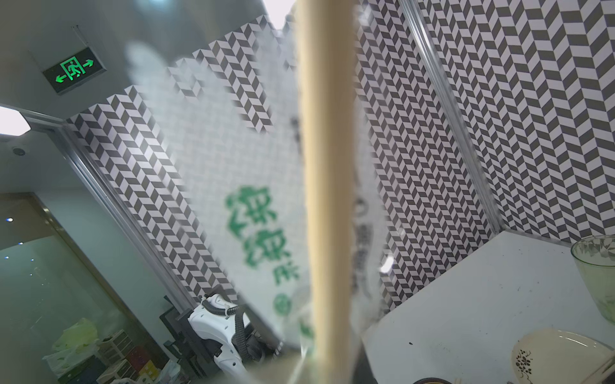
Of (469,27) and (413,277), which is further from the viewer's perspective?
(413,277)

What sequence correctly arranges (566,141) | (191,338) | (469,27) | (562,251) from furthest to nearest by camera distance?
(562,251) > (469,27) > (566,141) > (191,338)

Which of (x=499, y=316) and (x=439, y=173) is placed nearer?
(x=499, y=316)

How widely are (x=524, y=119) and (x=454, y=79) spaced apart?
0.213 m

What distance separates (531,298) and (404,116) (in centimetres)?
54.6

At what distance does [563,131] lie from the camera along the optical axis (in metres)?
0.460

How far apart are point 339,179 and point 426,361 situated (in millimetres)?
622

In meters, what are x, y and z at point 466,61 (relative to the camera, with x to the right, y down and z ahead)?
(0.378, -0.345, 0.569)

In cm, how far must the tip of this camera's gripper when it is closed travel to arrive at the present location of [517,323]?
61.1

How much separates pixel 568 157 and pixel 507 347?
0.412m

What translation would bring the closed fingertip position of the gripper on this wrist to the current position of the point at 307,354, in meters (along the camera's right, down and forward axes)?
(-0.006, -0.008, -0.032)

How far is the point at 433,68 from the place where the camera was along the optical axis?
0.654 meters

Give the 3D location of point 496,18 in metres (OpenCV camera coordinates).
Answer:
(0.368, -0.365, 0.457)

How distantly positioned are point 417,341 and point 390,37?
79.9 centimetres

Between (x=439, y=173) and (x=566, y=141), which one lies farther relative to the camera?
(x=439, y=173)

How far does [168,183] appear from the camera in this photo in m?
0.593

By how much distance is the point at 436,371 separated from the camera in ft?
1.562

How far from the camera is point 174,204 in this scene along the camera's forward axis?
1.970 ft

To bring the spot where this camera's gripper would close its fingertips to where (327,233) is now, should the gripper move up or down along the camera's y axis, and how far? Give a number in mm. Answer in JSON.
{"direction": "up", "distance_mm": 43}

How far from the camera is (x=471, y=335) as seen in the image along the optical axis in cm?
50.3

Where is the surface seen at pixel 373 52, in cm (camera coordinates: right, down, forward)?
(14.5, -40.9, 63.2)

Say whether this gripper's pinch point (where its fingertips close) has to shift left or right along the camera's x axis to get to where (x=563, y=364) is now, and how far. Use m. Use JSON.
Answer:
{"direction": "right", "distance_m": 0.425}

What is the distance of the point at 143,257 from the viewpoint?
23.15 inches

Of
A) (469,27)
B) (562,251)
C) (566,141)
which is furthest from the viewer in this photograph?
(562,251)

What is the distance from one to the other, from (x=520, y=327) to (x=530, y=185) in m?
0.352

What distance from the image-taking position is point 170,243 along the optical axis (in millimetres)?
609

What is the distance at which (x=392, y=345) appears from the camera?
58.4 centimetres
